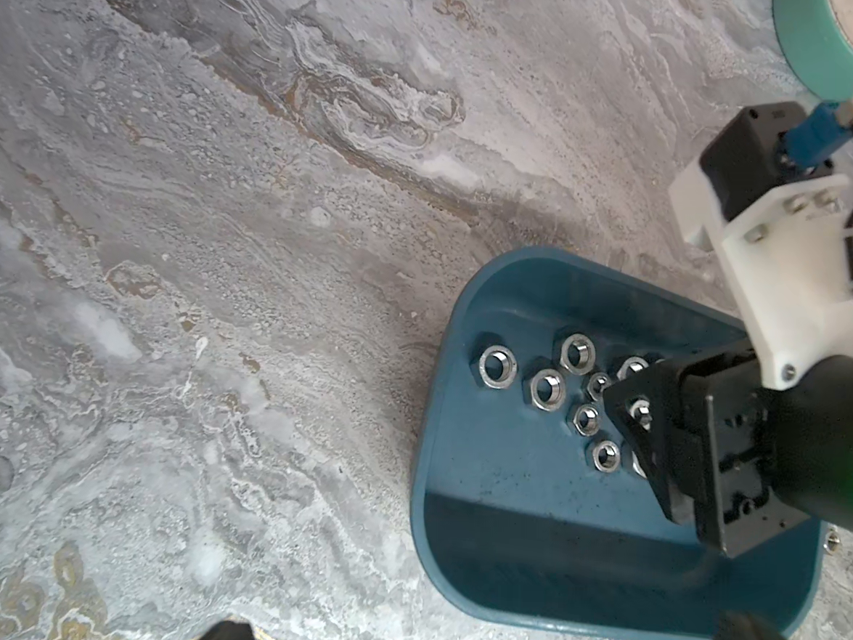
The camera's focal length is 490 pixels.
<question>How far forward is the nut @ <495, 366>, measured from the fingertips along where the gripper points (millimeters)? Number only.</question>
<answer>191</answer>
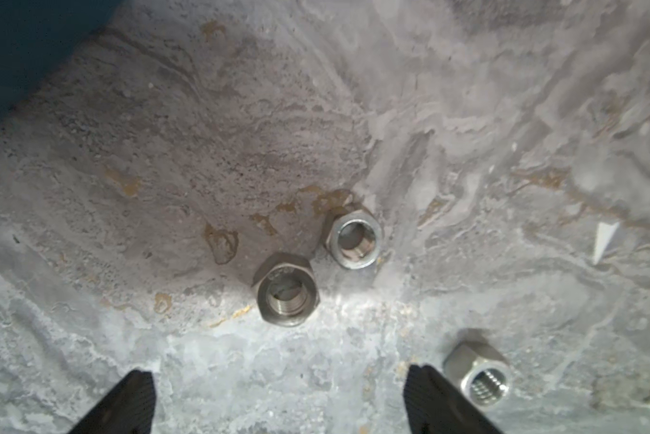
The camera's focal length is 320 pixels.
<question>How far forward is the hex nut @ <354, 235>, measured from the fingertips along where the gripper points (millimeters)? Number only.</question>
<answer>45</answer>
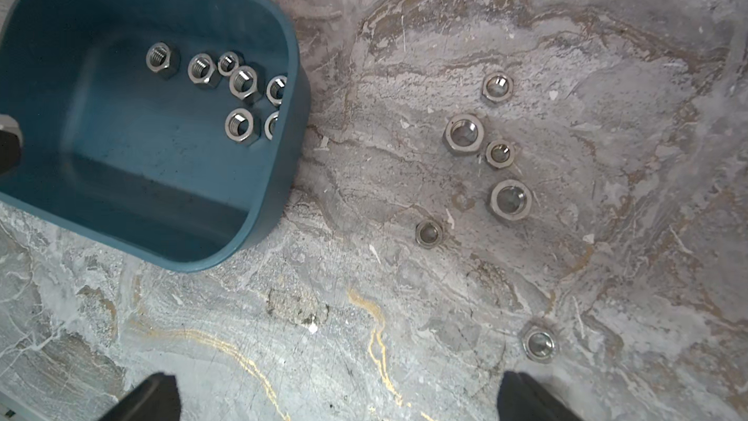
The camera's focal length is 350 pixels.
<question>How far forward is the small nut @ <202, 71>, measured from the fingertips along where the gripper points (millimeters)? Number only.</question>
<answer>243</answer>
